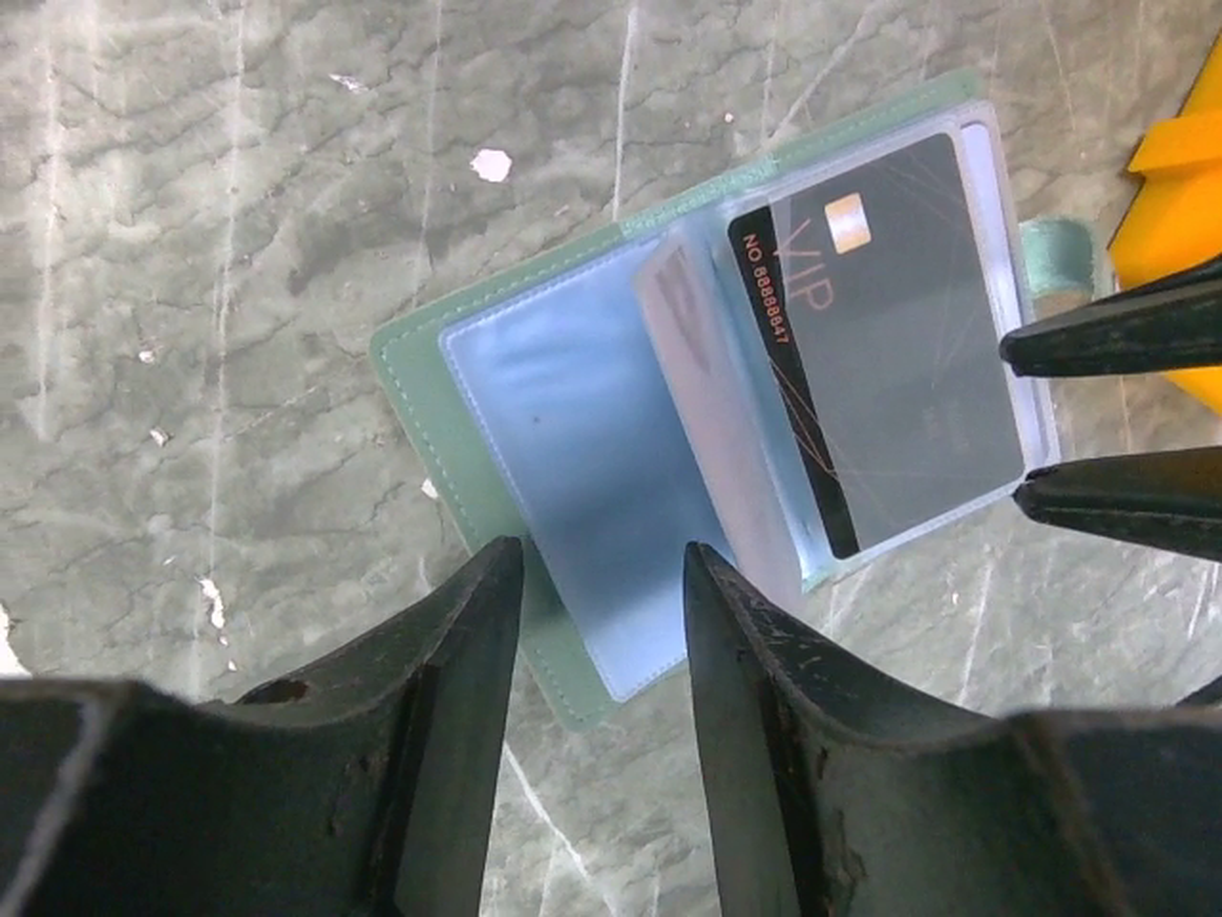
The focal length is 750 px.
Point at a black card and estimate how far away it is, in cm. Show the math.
Position in the image: (881, 333)
Edges: (835, 177), (947, 510)
Size in pixels = sqrt((947 - 835)**2 + (510 - 177)**2) = 351 px
True size ~ 8.4 cm
Depth = focal length * true size / size in pixels = 750 * 8.4 / 351 = 17.9 cm
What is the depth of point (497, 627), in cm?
12.1
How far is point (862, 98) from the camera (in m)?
0.177
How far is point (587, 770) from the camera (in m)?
0.187
